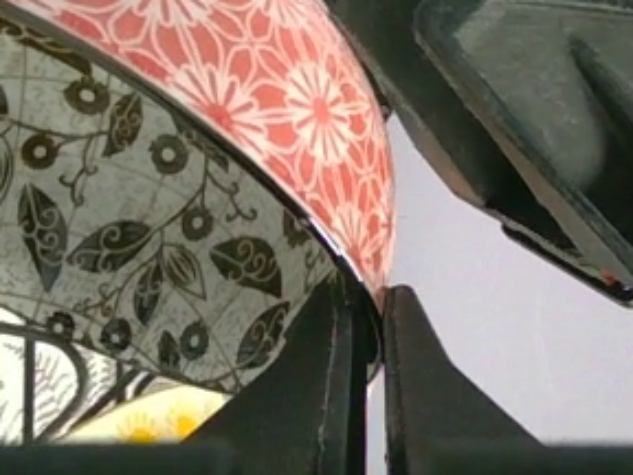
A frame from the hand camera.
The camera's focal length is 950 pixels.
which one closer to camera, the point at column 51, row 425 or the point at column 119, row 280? Of the two, the point at column 51, row 425 and the point at column 119, row 280, the one nearest the camera is the point at column 119, row 280.
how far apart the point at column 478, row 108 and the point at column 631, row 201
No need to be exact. Straight-line distance, the point at column 478, row 108 to the point at column 631, row 201: 5cm.
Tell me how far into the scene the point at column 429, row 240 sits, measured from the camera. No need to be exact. The scene depth at the point at column 429, row 240 is 82cm.
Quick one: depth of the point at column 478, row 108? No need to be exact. The camera's distance to the point at column 478, row 108 comes out to 18cm.
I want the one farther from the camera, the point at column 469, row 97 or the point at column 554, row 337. In terms of distance to the camera, between the point at column 469, row 97 and the point at column 554, row 337 the larger belongs to the point at column 554, row 337.
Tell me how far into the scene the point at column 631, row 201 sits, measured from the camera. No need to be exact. Seen from the camera, the point at column 631, row 201 lies at a depth of 20cm.
